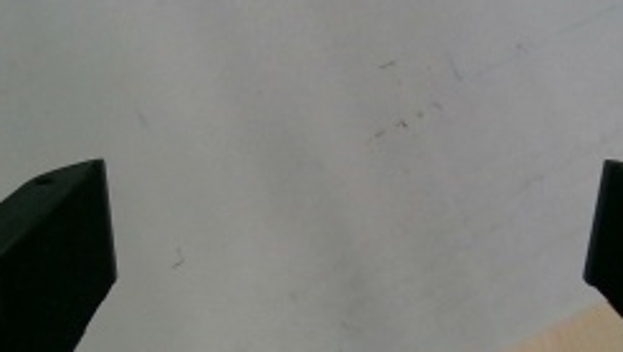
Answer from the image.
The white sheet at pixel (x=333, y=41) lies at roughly 24.8 centimeters from the camera.
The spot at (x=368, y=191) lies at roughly 25.3 centimeters from the camera.
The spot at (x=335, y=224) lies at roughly 25.2 centimeters from the camera.
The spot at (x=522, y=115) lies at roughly 25.7 centimeters from the camera.
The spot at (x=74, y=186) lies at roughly 8.5 centimeters from the camera.
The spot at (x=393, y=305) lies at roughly 25.6 centimeters from the camera.
